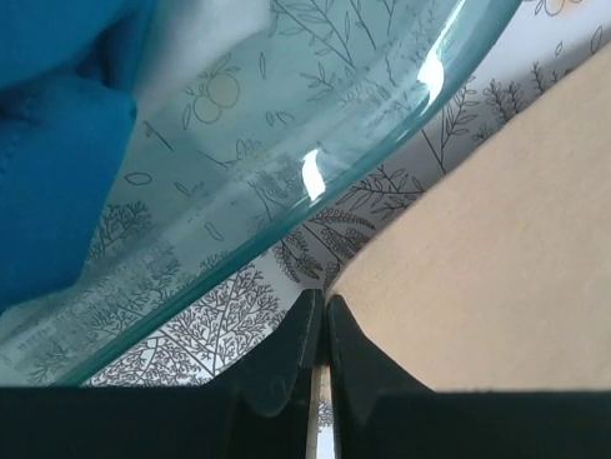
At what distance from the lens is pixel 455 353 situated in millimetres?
240

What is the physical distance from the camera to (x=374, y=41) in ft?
0.522

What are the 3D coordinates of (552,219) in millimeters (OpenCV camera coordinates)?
(119, -5, 229)

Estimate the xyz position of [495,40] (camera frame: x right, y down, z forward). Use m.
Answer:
(0.067, -0.067, 0.172)

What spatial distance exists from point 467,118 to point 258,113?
79 millimetres

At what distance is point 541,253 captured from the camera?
235 millimetres

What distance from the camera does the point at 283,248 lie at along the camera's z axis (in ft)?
0.586

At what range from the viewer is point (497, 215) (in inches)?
8.57

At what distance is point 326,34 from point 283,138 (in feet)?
0.114

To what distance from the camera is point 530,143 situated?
0.672ft

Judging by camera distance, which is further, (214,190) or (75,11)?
(214,190)

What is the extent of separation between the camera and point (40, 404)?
0.108 ft

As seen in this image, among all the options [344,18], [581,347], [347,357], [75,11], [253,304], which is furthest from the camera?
[581,347]

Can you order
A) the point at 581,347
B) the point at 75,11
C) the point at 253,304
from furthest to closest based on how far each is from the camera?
the point at 581,347, the point at 253,304, the point at 75,11

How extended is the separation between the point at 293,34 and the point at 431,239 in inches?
4.05

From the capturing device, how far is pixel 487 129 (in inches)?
7.28

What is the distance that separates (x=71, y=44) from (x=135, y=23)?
3.0 cm

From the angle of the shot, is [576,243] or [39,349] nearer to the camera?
[39,349]

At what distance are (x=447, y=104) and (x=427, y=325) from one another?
0.104 m

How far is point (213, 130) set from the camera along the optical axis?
0.155m

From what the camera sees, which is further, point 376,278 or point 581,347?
point 581,347

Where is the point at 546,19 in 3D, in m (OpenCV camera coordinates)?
(0.087, -0.076, 0.174)
